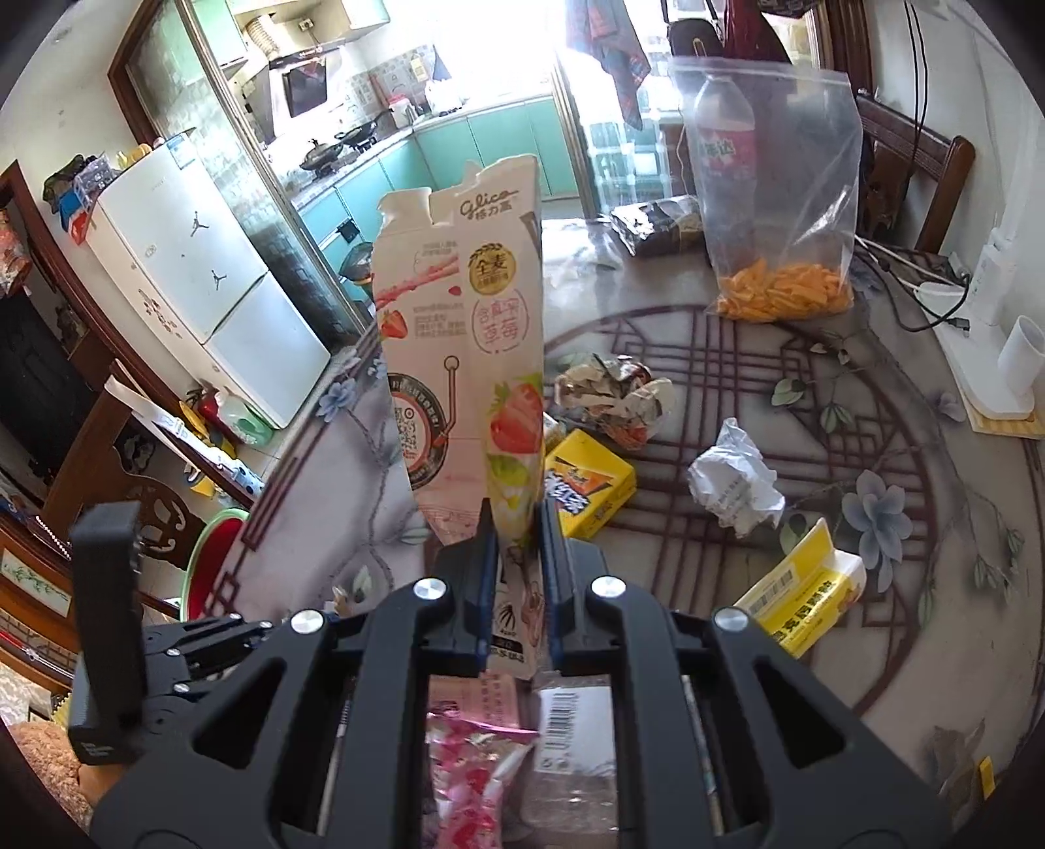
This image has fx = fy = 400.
Operator: How wide does the foil wad at <614, 396> measure?
(A) 13.0 cm
(B) 33.1 cm
(C) 8.2 cm
(D) 20.8 cm
Robot: (C)
Operator: Which one is closer up, the foil wad at <614, 396> or the yellow box at <801, 598>?
(A) the yellow box
(B) the foil wad
Robot: (A)
